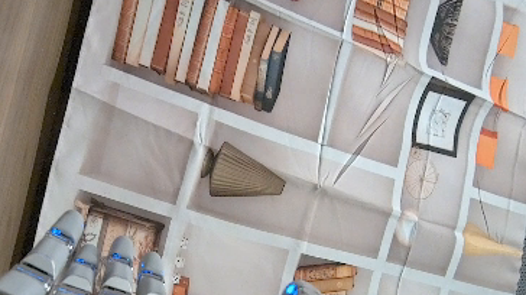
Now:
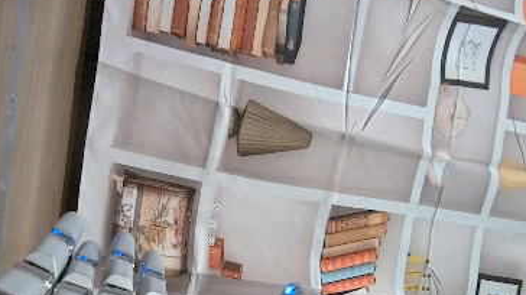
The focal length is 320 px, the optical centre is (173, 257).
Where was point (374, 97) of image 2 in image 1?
[348, 152]
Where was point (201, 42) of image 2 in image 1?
[180, 80]
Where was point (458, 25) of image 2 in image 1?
[430, 94]
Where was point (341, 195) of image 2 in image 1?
[311, 245]
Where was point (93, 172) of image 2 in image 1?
[57, 197]
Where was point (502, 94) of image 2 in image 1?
[468, 163]
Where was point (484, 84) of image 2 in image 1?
[453, 152]
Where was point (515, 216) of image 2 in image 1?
[478, 281]
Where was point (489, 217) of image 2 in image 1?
[453, 280]
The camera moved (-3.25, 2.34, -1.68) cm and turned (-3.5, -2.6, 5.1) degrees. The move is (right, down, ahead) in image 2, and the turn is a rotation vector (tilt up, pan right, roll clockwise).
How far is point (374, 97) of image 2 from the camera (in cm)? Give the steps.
Match in image 1: (348, 152)
Lens distortion: small, but non-square pixels can throw off triangulation
Depth by eye ≈ 51.7 cm
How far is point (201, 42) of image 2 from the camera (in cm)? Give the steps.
Match in image 1: (180, 80)
Lens distortion: small, but non-square pixels can throw off triangulation
Depth by eye ≈ 47.0 cm
